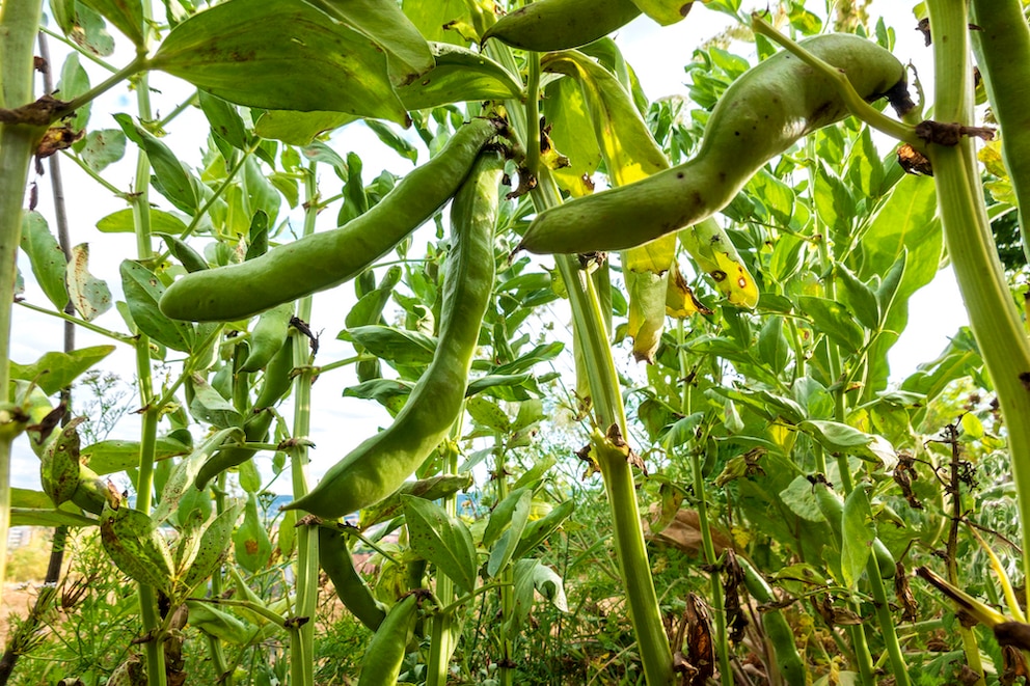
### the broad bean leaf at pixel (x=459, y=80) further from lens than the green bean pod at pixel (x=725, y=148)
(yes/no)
yes

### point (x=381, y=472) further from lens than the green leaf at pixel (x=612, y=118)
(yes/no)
no

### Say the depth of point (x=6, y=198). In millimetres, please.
about 225 mm

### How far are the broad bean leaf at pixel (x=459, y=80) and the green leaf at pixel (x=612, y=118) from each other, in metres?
about 0.068 m

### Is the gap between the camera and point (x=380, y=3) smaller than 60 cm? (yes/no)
yes

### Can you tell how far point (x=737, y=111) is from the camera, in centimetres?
about 25.2 cm

